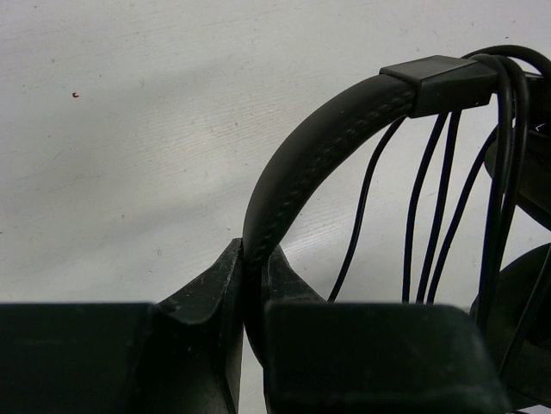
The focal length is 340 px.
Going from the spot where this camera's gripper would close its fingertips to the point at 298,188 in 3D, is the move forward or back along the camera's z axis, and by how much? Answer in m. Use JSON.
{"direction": "back", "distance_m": 0.049}

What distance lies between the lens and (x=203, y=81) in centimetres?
30.7

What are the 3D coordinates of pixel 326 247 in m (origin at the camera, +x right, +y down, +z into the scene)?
(0.060, 0.039, 0.354)

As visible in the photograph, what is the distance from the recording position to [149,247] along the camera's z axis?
1.001ft

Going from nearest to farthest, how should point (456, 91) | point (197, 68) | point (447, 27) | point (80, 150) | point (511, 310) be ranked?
point (456, 91) < point (511, 310) < point (80, 150) < point (197, 68) < point (447, 27)

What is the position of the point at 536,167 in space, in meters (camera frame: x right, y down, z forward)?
(0.093, -0.015, 0.116)

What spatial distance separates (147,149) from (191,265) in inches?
4.41

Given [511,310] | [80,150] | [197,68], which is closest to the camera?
[511,310]

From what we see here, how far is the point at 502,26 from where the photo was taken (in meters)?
0.395

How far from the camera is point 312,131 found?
4.00 inches

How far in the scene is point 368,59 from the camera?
1.150ft

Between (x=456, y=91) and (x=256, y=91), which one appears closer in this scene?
(x=456, y=91)

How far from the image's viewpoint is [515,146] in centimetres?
10.2

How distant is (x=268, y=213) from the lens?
0.339 ft

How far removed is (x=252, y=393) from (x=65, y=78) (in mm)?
340

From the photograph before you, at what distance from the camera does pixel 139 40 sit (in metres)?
0.289

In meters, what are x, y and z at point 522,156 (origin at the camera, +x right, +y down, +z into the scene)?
(0.077, -0.016, 0.102)

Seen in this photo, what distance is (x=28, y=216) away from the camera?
0.277 m

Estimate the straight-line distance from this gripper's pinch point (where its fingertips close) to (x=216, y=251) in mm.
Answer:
180

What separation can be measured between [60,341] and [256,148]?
303mm

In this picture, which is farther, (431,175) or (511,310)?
(431,175)

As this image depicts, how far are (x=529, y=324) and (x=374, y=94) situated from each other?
0.132 m

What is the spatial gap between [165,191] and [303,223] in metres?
0.138

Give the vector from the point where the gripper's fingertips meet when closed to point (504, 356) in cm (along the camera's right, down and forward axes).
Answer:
(11.2, 5.0, 0.2)

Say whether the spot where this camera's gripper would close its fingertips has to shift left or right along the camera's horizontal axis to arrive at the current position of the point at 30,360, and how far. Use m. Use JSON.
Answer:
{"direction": "left", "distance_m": 0.016}

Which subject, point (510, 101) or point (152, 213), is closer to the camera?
point (510, 101)

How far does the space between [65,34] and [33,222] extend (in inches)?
6.20
